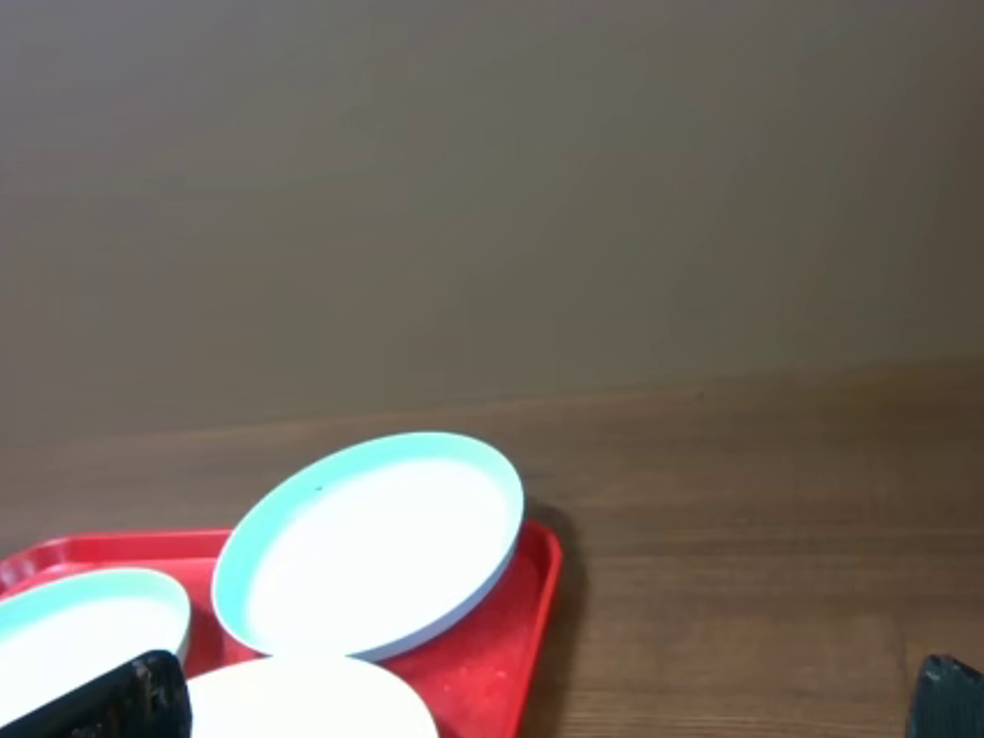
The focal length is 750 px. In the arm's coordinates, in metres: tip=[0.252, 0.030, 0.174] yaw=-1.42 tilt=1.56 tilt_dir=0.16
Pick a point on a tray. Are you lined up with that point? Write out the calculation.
Tray: at (519, 648)
Going straight down, the gripper lands: below the image
Gap right in the image ≈ -0.048 m
Gap up in the image ≈ 0.213 m
Image right, in the arm's axes = (cos(yaw), sin(yaw)) = (cos(-1.42), sin(-1.42)) = (0.150, -0.989)
Image up, in the arm's axes = (-sin(yaw), cos(yaw)) = (0.989, 0.150)
Move = gap right × image right + gap up × image up = -0.048 × (0.150, -0.989) + 0.213 × (0.989, 0.150) = (0.203, 0.079) m
Goal = tip + move = (0.252, 0.030) + (0.203, 0.079) = (0.455, 0.109) m
Length of the move = √(0.203² + 0.079²) = 0.218 m
Lined up (within 0.02 m)? 0.218 ≥ 0.02, so no
